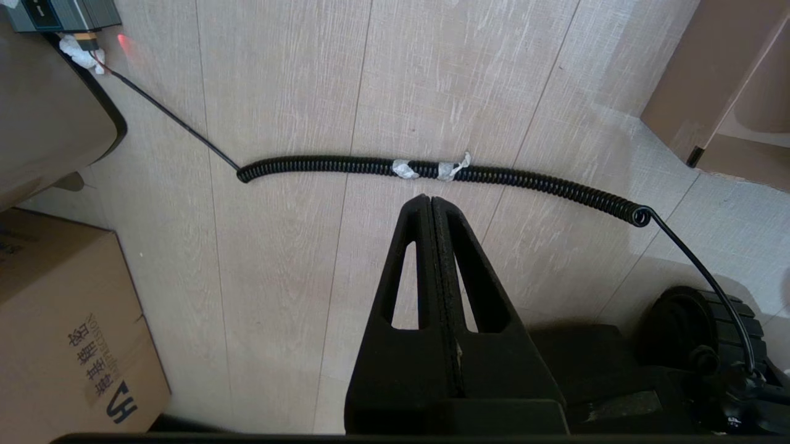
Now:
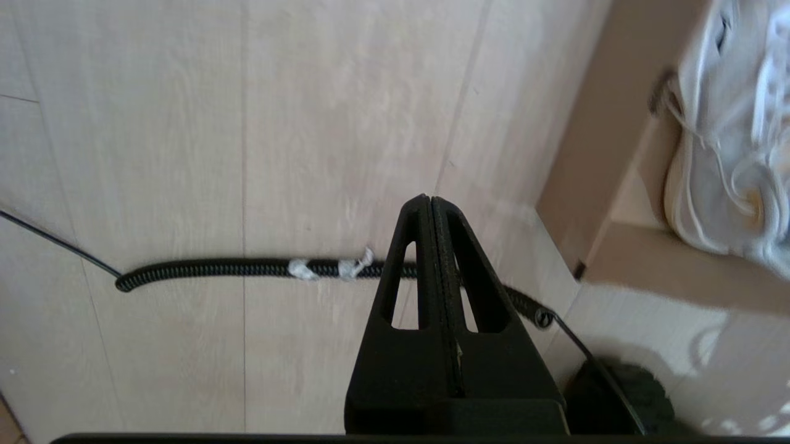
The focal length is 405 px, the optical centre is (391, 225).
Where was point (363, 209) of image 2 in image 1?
[468, 112]
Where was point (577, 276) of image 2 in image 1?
[692, 164]
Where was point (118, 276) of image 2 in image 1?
[237, 169]
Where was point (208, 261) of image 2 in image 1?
[319, 157]
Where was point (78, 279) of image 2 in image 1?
[203, 171]
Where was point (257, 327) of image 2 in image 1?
[351, 228]
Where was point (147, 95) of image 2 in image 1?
out of view
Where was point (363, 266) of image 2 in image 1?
[462, 168]
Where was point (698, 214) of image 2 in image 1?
out of view
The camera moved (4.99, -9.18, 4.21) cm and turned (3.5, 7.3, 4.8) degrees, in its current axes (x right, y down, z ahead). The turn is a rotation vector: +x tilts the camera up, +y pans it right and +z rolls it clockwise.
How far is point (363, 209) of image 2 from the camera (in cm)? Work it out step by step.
Match in image 1: (468, 112)
Lens distortion: small
Corrected for the turn = (468, 112) rotated by (-3.5, -7.3, -4.8) degrees = (406, 136)
Shift in y = 136 - 209 = -73 px
Pixels from centre = 136 - 225 = -89 px
Depth = (focal length × move down - pixels from centre × move ahead) / shift = (405 × (-9.18) - (-89) × 4.21) / (-73) = (-3717.9 - (-374.69)) / (-73) = -3343.21 / (-73) = 45.8 cm
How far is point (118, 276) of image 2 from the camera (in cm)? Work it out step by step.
Match in image 1: (237, 169)
Lens distortion: small
Corrected for the turn = (237, 169) rotated by (-3.5, -7.3, -4.8) degrees = (172, 207)
Shift in y = 207 - 276 = -69 px
Pixels from centre = 207 - 225 = -18 px
Depth = (focal length × move down - pixels from centre × move ahead) / shift = (405 × (-9.18) - (-18) × 4.21) / (-69) = (-3717.9 - (-75.78)) / (-69) = -3642.12 / (-69) = 52.8 cm
